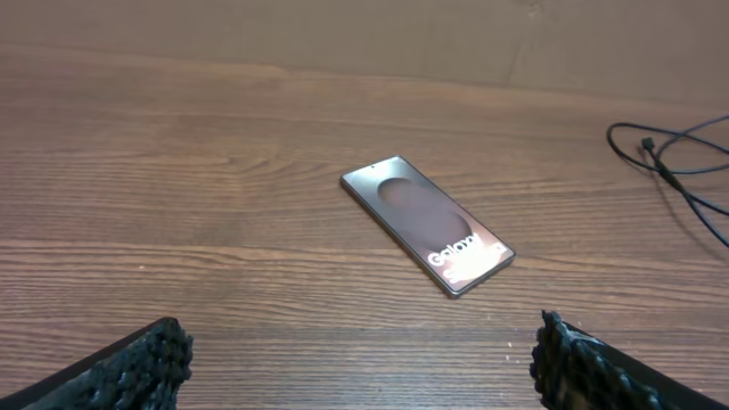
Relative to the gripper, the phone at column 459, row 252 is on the right.
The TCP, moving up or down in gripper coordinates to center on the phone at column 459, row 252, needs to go 3.9 in down.
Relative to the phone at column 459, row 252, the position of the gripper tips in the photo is lower.
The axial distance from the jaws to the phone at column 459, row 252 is 7.5 in.
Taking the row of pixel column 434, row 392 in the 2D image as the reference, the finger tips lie above it.
